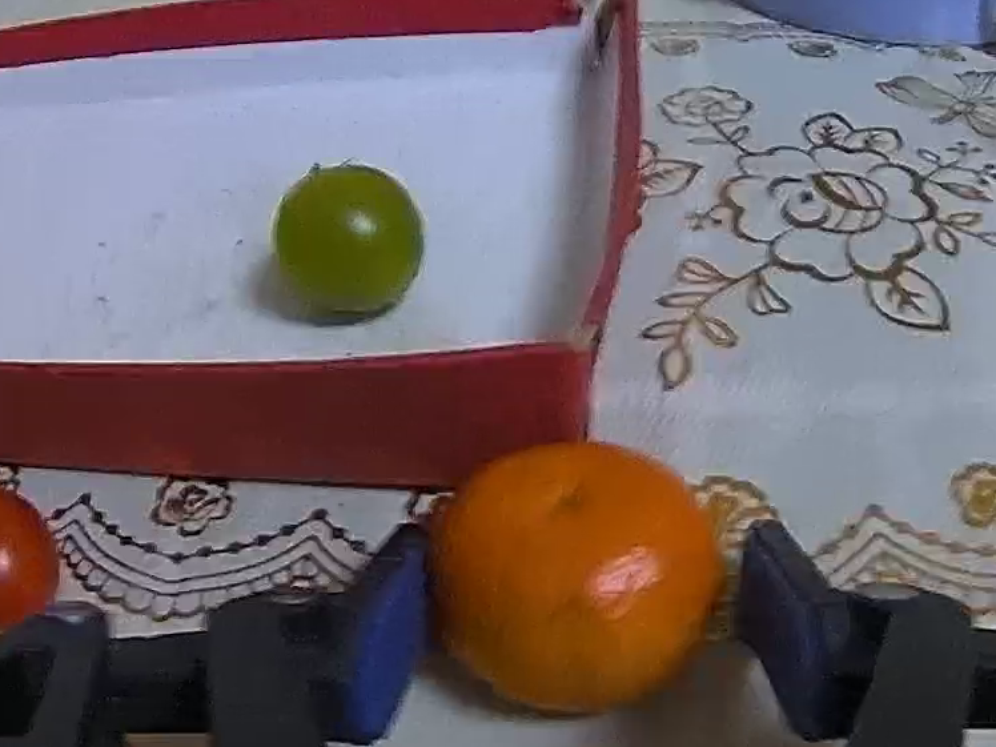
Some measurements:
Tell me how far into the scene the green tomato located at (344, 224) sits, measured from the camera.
21.1 cm.
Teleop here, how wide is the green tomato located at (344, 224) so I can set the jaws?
3.4 cm.
